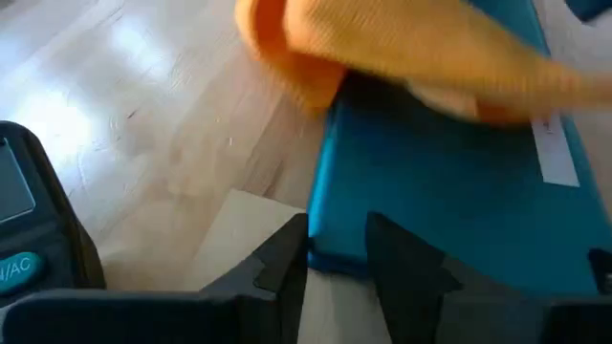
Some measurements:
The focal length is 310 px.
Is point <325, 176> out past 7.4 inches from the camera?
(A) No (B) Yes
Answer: (A) No
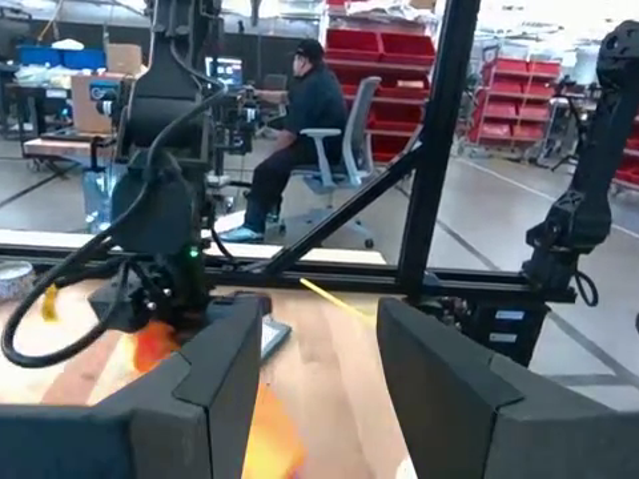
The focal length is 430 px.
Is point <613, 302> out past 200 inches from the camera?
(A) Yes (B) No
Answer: (B) No
